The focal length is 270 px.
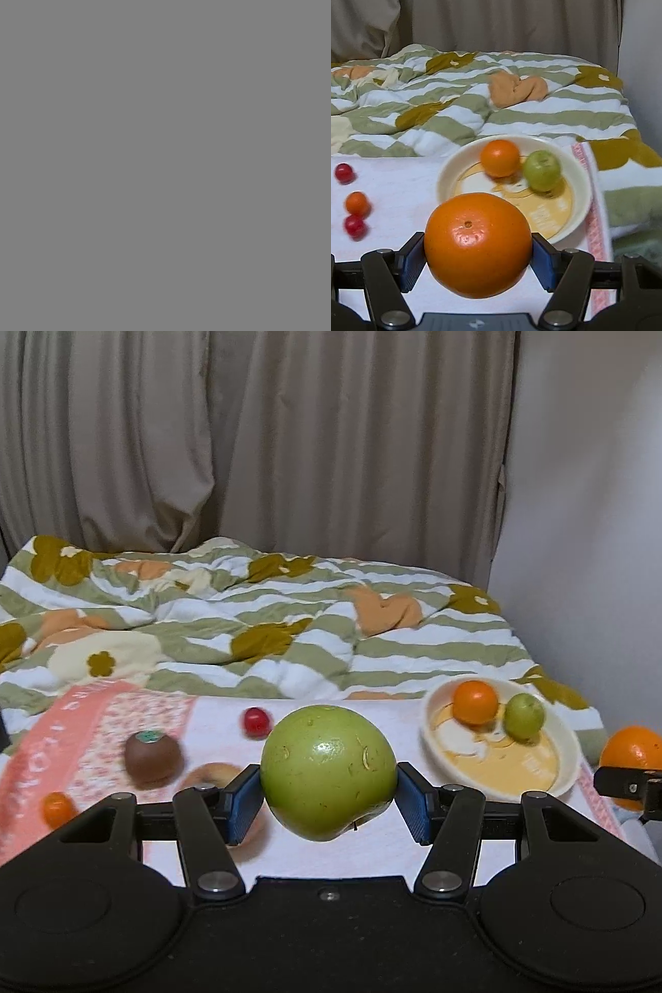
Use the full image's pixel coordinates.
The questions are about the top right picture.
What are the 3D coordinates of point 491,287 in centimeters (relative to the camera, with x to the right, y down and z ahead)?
(-0.2, 5.3, 11.3)

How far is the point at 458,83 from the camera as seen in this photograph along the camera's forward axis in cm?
102.5

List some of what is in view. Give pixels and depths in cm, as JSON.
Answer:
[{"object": "orange", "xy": [476, 244], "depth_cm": 11.2}, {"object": "plate", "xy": [578, 211], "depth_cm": 32.6}]

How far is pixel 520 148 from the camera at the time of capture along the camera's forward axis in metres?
0.417

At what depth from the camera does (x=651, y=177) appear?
50.5 cm

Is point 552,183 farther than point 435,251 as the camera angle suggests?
Yes

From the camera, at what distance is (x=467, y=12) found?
1.286 m

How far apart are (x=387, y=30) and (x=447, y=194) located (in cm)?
120.1

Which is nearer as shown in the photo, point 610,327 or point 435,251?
point 610,327

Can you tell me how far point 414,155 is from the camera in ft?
2.267

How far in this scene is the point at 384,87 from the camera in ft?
3.514

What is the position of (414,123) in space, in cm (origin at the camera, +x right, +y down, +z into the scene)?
(-25.2, -13.2, 83.3)

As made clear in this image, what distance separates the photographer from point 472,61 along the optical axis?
116.3 cm

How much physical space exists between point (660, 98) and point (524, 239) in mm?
998

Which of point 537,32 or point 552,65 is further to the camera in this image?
point 537,32

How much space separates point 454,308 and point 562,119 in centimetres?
68.6

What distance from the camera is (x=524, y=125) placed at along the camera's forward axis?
829mm

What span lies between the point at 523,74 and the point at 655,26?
582 millimetres
